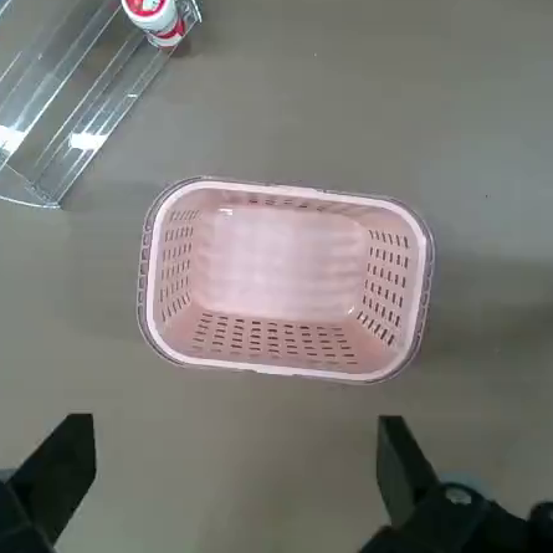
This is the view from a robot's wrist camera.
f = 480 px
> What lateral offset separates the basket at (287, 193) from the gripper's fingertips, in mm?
26 mm right
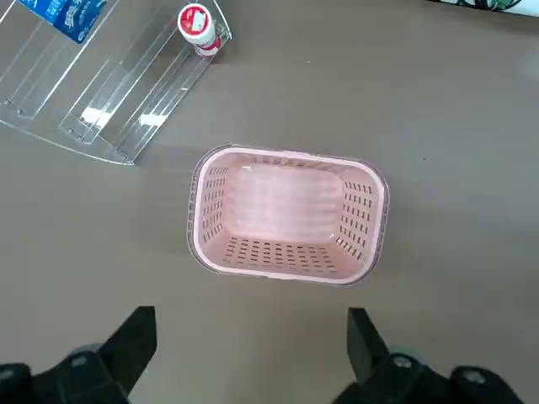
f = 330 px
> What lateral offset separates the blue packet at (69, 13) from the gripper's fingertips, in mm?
236 mm left
